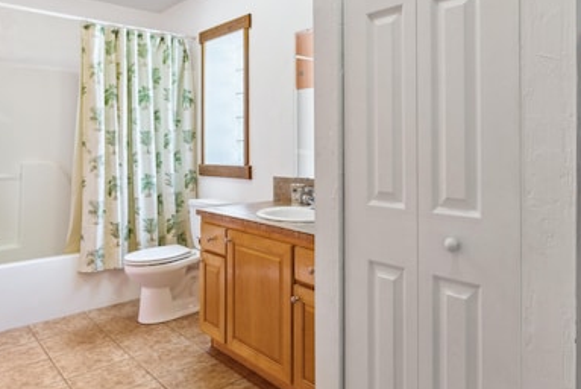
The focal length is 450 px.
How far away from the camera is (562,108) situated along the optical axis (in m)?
0.91

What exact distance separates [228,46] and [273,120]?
897 mm

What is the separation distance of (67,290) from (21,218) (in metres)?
0.99

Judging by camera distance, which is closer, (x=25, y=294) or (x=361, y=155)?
(x=361, y=155)

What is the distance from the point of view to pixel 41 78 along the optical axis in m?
4.02

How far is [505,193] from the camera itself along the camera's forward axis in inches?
41.0

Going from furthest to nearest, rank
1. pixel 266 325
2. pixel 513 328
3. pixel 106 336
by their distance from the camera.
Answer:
pixel 106 336 → pixel 266 325 → pixel 513 328

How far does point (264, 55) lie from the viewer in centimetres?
308

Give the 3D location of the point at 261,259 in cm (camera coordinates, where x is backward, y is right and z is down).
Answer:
(-224, -12, 30)

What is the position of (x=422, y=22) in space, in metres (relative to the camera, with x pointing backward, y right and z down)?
(-1.17, 0.37, -0.48)

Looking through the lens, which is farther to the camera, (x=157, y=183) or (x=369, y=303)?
(x=157, y=183)

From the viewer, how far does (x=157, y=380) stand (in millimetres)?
2551

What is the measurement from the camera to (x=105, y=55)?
11.4 ft

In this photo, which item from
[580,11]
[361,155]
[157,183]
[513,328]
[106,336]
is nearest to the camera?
[580,11]

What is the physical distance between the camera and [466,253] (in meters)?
1.14

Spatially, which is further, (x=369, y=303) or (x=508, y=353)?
(x=369, y=303)

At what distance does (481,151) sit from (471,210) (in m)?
0.16

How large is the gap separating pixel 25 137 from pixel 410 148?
12.4 feet

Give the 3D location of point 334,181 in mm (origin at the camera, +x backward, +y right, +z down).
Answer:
(-1494, 154, -46)

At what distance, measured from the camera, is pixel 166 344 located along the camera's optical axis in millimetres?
2991

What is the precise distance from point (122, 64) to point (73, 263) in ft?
4.91

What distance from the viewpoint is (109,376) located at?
2.63 meters

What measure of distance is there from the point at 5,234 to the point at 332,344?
138 inches
